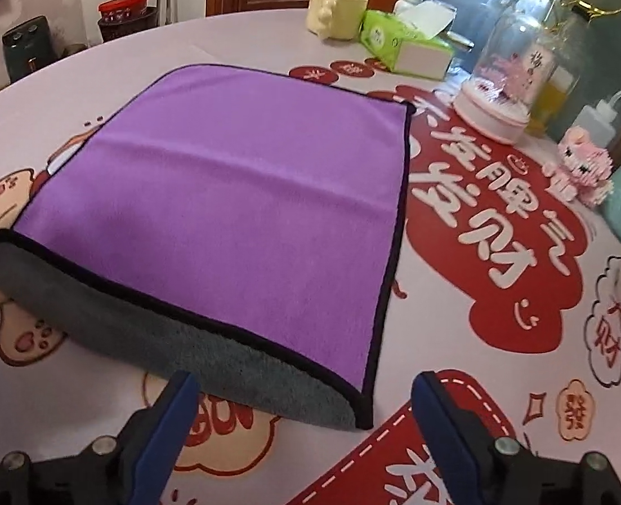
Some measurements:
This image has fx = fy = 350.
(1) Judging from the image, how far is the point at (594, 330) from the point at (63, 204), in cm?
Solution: 48.5
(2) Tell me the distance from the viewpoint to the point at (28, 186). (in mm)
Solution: 233
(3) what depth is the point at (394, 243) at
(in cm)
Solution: 24.9
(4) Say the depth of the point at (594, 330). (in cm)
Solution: 24.4
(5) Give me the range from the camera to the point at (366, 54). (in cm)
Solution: 47.6
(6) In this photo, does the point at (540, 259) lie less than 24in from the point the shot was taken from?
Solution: Yes
